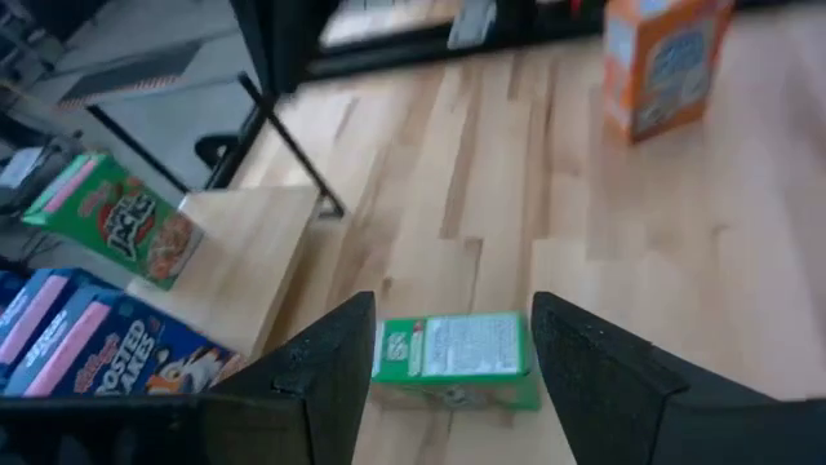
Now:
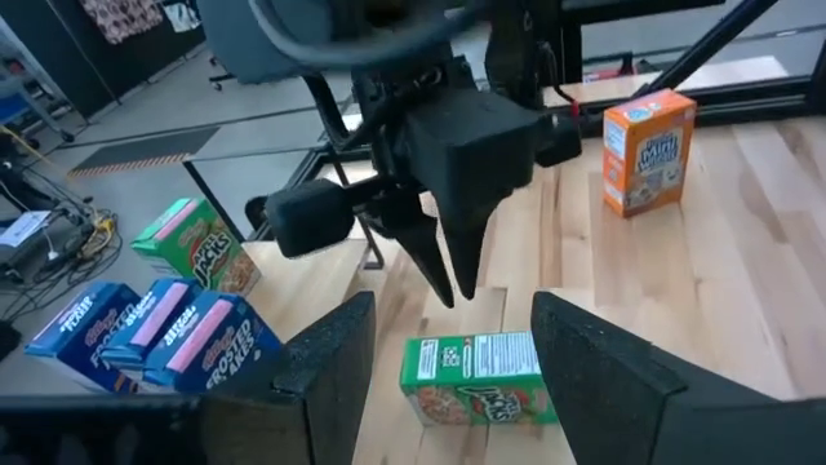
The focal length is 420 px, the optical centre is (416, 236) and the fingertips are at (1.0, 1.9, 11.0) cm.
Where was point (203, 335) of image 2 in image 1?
[70, 351]
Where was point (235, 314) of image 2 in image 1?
[116, 318]
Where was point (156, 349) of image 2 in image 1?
[18, 369]
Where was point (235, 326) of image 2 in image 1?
[120, 331]
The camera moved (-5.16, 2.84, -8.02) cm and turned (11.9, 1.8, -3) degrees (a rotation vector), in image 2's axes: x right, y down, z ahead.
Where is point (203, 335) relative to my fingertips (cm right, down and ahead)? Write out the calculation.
In image 1: (70, 351)
Lens distortion: small
With the camera's turn undone = (70, 351) rotated by (-11.9, -1.8, 3) degrees = (9, 435)
Disparity in x = 9 - 203 = -194 px
Pixels from centre = 9 - 416 = -407 px
Depth = (focal length * move right - pixels from centre * move ahead) / disparity = (420 * (-5.16) - (-407) * (-8.02)) / (-194) = (-2167.2 - 3264.14) / (-194) = -5431.34 / (-194) = 28.0 cm
Right of the camera ≈ -14.4 cm
Down from the camera ≈ 6.6 cm
Offset = (right, down, depth) - fingertips = (-14.4, 6.6, 28.0) - (1.0, 1.9, 11.0) = (-15.4, 4.7, 17.0) cm
Is that point where the fingertips would close? no
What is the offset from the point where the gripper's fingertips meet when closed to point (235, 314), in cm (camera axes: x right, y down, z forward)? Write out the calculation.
In image 1: (116, 318)
Lens distortion: small
With the camera's turn undone = (116, 318) rotated by (-11.9, -1.8, 3) degrees = (69, 399)
Disparity in x = 69 - 235 = -166 px
Pixels from centre = 69 - 416 = -347 px
Depth = (focal length * move right - pixels from centre * move ahead) / disparity = (420 * (-5.16) - (-347) * (-8.02)) / (-166) = (-2167.2 - 2782.94) / (-166) = -4950.14 / (-166) = 29.8 cm
Right of the camera ≈ -13.0 cm
Down from the camera ≈ 5.6 cm
Offset = (right, down, depth) - fingertips = (-13.0, 5.6, 29.8) - (1.0, 1.9, 11.0) = (-14.0, 3.7, 18.8) cm
Is that point where the fingertips would close? no
